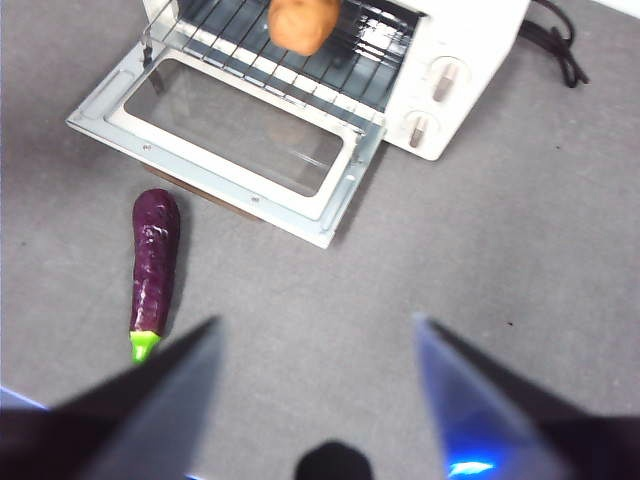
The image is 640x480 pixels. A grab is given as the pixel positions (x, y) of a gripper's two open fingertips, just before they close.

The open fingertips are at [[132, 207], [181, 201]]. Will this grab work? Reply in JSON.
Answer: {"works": false, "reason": "off_balance"}

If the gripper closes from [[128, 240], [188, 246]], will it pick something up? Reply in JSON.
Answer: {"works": true}

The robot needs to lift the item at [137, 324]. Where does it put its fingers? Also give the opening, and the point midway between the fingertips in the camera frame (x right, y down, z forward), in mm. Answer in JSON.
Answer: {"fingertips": [[128, 269], [188, 266]], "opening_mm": 57, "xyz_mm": [-169, 29, 452]}

